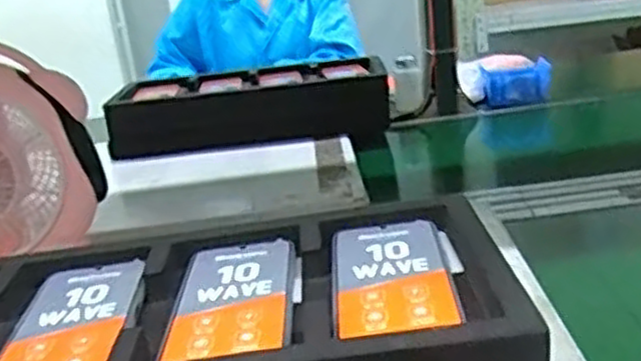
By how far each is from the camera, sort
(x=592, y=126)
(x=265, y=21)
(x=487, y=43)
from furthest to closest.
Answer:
(x=487, y=43)
(x=265, y=21)
(x=592, y=126)

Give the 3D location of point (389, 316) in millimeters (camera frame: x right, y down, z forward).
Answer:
(42, 84, 475)

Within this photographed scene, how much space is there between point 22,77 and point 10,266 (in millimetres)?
285

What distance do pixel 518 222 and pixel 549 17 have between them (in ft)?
4.907

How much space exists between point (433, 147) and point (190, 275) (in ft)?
3.127

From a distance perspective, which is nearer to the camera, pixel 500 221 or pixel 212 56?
pixel 500 221

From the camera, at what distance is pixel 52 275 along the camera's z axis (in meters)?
0.601

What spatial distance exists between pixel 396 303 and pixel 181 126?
34.86 inches

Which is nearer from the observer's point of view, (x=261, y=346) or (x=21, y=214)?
(x=261, y=346)

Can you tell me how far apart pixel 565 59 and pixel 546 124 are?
89.1 cm

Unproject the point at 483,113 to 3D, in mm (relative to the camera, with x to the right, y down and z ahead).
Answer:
(302, -124, 1427)

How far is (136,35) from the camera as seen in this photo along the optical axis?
279.3 cm

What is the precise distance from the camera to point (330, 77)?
4.411ft

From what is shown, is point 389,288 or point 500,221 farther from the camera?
point 500,221

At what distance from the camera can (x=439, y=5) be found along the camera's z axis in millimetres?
1359

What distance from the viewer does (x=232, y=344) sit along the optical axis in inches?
18.37

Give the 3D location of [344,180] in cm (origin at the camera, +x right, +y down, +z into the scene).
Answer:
(3.4, 0.0, 110.9)

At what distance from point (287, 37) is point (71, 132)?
101.8 centimetres

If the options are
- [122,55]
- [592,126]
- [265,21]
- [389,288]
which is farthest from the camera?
[122,55]

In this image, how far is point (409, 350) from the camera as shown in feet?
1.379

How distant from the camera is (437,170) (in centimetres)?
144.9

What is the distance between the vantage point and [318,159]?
47.10 inches

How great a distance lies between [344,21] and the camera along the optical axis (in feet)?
5.848
